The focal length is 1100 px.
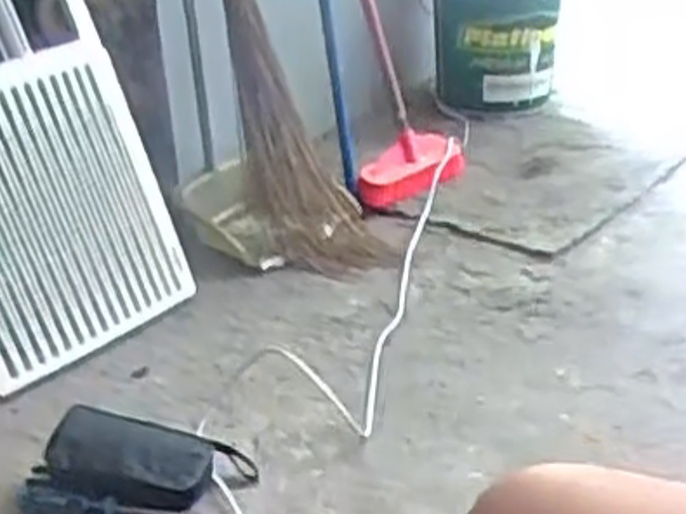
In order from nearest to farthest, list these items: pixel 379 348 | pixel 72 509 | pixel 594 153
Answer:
1. pixel 72 509
2. pixel 379 348
3. pixel 594 153

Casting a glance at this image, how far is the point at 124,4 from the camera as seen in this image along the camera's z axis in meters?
1.711

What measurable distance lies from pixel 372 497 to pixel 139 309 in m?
0.555

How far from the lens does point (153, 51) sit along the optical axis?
5.814 ft

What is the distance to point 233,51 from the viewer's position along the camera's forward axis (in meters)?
1.841

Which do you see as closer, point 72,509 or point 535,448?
point 72,509

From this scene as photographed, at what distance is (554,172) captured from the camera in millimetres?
2245

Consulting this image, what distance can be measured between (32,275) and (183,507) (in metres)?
0.471

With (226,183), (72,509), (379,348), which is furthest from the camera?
(226,183)

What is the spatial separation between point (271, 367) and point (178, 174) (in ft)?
1.647

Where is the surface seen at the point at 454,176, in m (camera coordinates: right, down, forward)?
(0.218, -0.157, 2.152)

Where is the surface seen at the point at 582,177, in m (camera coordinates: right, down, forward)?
(0.488, -0.161, 2.233)

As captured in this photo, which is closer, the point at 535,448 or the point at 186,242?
the point at 535,448

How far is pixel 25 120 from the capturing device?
154.8 centimetres

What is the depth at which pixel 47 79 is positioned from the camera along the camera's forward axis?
156.3 cm

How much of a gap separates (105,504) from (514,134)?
1440 millimetres

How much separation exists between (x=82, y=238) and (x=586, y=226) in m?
0.885

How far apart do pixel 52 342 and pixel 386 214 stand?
0.741m

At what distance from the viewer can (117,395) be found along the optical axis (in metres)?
1.518

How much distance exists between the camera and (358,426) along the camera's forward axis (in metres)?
1.414

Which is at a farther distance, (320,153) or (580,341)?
(320,153)

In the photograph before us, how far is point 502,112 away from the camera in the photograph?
2.445 m

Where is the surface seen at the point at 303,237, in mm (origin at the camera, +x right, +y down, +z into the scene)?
(-69, -34, 1931)
